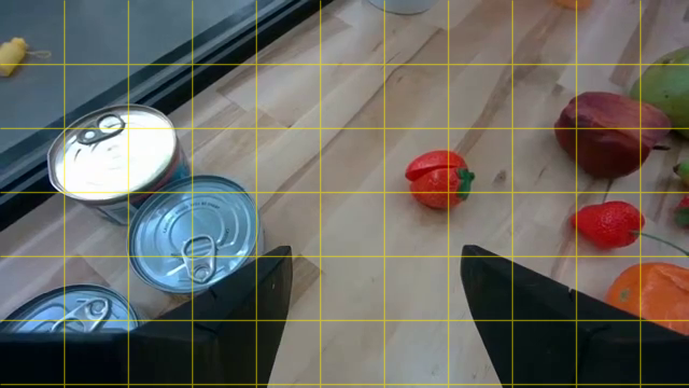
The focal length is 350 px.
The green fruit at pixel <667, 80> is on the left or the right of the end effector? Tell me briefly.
That's right.
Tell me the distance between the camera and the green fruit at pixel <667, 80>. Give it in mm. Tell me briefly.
Maybe 319mm.
